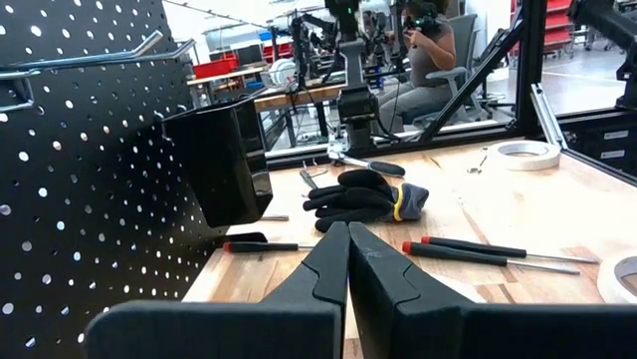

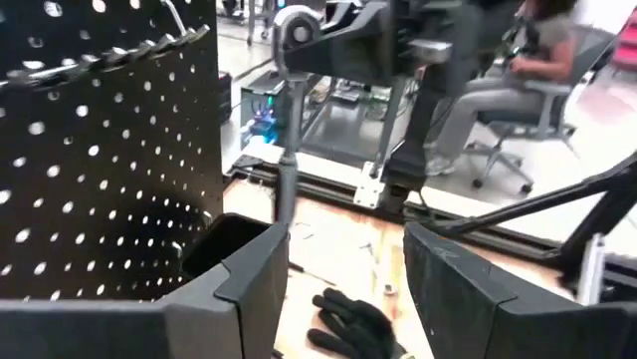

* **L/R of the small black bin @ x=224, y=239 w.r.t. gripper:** left
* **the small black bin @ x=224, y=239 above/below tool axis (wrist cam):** 12.0 cm down
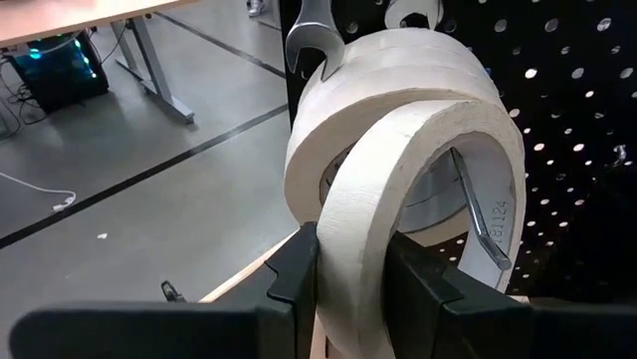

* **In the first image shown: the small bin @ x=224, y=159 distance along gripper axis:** 23.8 cm
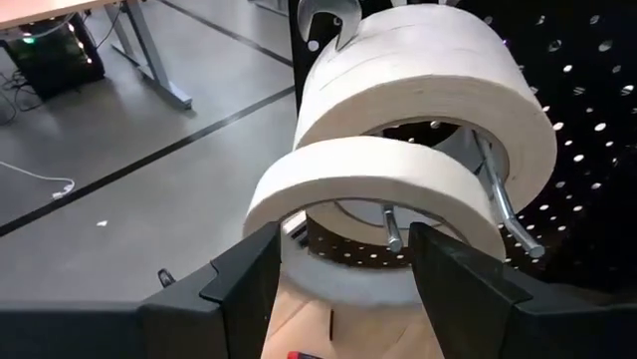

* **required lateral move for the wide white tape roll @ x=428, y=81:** right
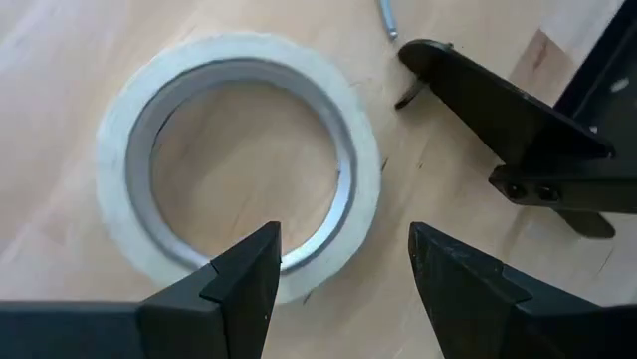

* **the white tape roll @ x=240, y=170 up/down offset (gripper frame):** 1.5 cm up
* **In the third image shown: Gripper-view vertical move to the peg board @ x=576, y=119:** up
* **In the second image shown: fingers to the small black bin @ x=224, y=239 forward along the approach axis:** 20.7 cm
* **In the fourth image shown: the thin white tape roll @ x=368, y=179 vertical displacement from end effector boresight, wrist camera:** 2.3 cm up
